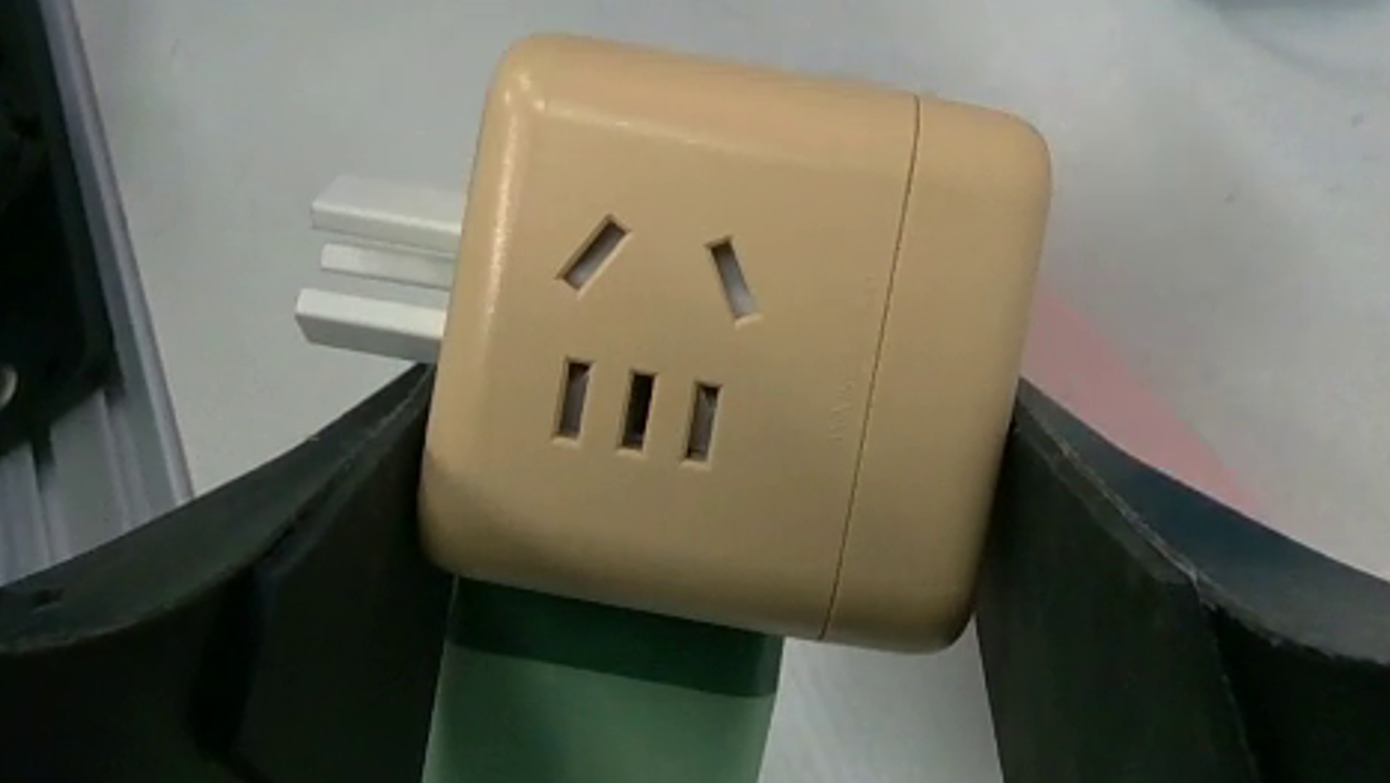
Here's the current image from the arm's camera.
Question: The tan socket cube at x=742, y=302 wider than 4 cm?
Options: No | Yes
Answer: Yes

Question: In this photo, which way must the tan socket cube at x=742, y=302 travel vertically to reach the green block at x=596, y=748: up or down?
Options: down | up
Answer: down

